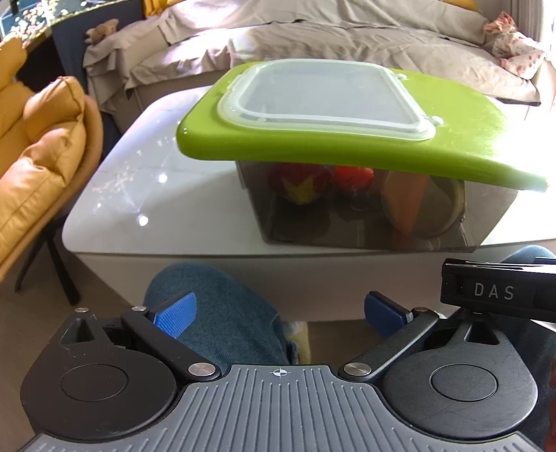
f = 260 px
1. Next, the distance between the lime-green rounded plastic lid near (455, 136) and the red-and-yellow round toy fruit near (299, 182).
17.0 centimeters
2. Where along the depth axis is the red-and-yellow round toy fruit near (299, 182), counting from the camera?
28.7 centimeters
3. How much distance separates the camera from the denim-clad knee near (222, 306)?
20.2 centimeters
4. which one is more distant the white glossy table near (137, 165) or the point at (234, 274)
the white glossy table near (137, 165)
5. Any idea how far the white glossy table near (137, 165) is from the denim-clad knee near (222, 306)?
39.0 centimeters
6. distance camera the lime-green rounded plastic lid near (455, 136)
16.8 centimeters
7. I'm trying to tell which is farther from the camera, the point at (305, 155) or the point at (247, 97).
the point at (247, 97)
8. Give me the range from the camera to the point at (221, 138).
17.4 centimeters
